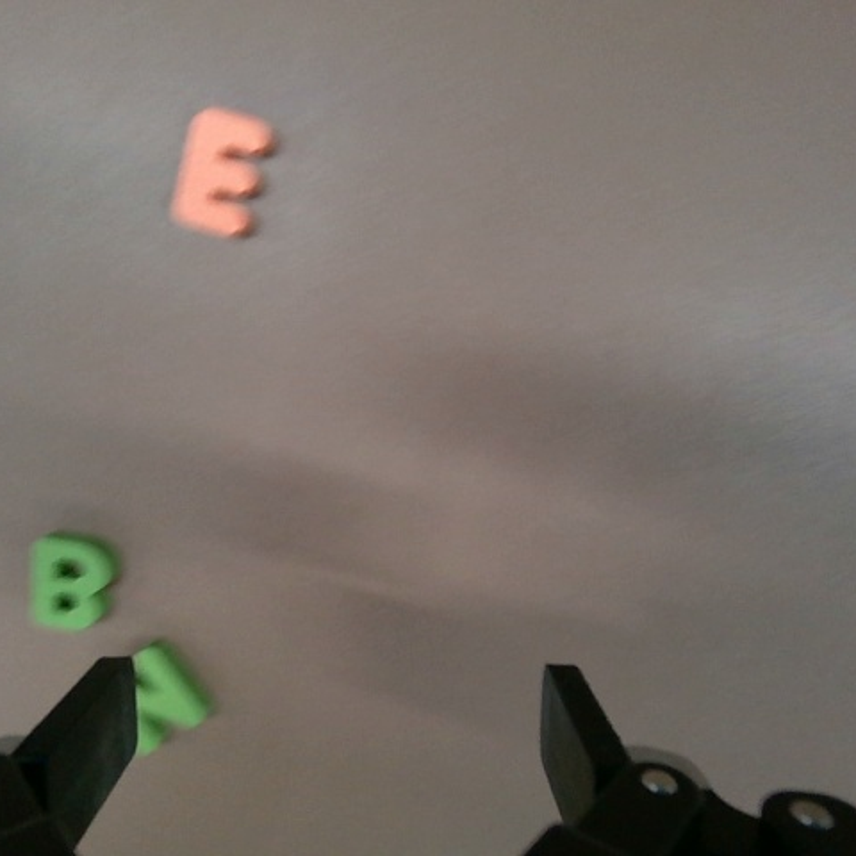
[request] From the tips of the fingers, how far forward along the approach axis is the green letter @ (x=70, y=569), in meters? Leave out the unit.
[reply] 0.068
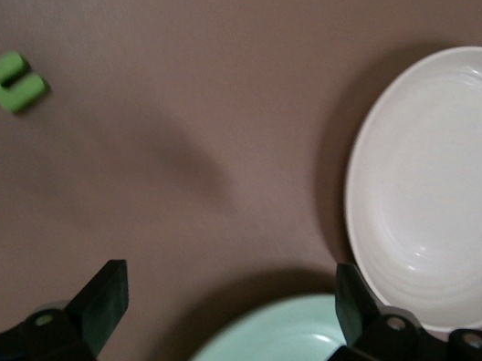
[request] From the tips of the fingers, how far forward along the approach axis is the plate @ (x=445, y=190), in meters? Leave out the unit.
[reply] 0.105
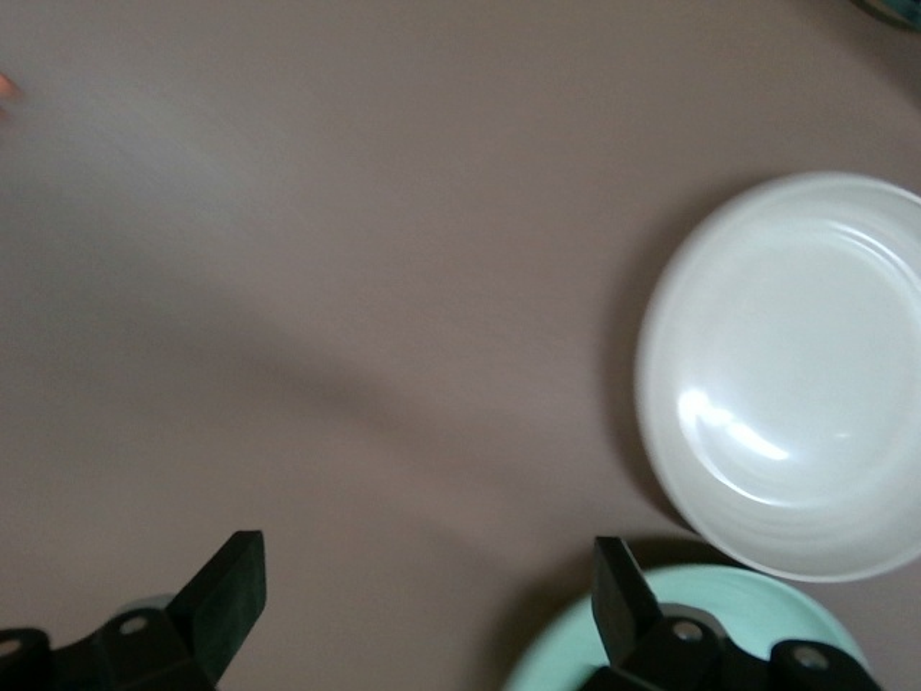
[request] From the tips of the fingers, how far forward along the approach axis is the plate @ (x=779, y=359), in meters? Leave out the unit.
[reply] 0.123
